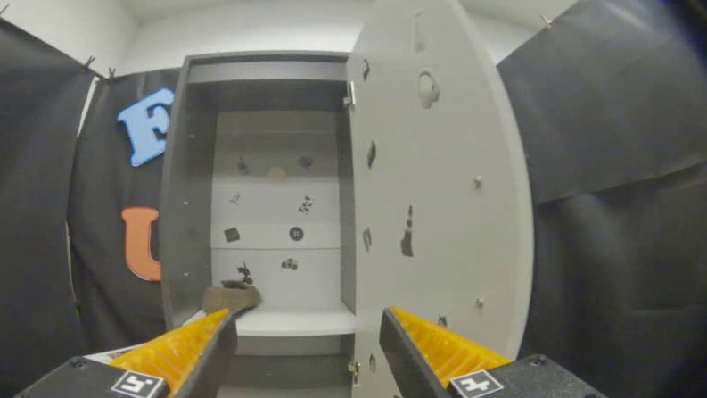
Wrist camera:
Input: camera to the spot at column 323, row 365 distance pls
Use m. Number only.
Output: 0.626
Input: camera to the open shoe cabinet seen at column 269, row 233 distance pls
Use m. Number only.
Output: 0.731
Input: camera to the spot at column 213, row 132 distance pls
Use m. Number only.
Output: 0.730
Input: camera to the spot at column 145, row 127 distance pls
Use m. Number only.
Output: 0.935
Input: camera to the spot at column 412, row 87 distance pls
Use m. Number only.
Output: 0.290
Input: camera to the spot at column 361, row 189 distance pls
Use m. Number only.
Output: 0.485
